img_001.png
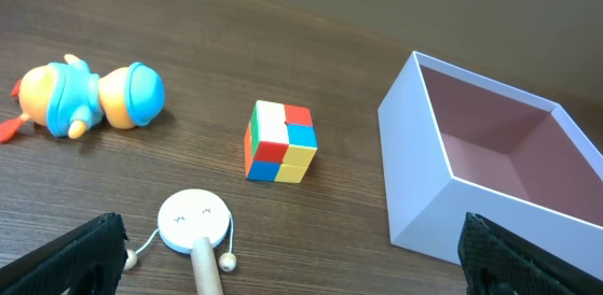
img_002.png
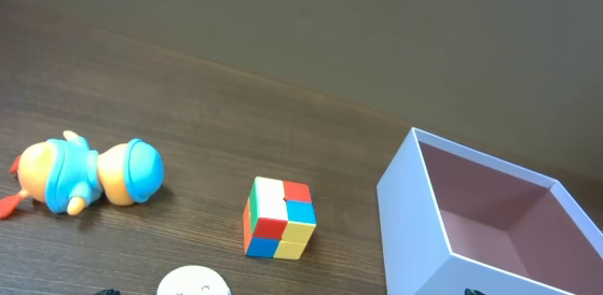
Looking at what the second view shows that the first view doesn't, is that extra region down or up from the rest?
up

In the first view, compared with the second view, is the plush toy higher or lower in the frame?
higher

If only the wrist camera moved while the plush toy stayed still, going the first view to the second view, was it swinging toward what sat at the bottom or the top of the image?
the top

